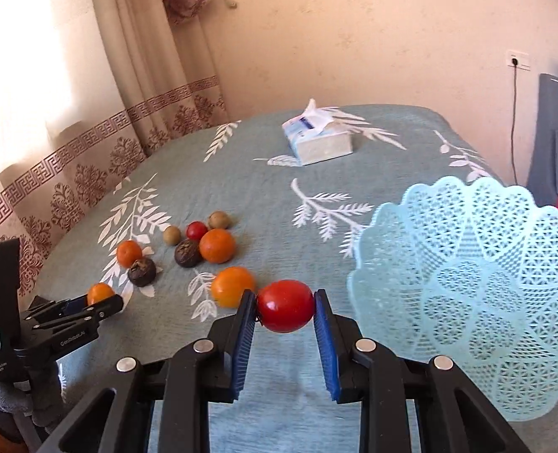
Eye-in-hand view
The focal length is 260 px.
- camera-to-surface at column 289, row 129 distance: 443 mm.
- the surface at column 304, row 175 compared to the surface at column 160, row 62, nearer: The surface at column 304, row 175.
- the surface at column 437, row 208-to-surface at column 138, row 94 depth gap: 420 mm.
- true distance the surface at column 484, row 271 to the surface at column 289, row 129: 380 mm.
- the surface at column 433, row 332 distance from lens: 160 mm.
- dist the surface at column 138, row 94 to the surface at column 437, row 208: 816 mm.
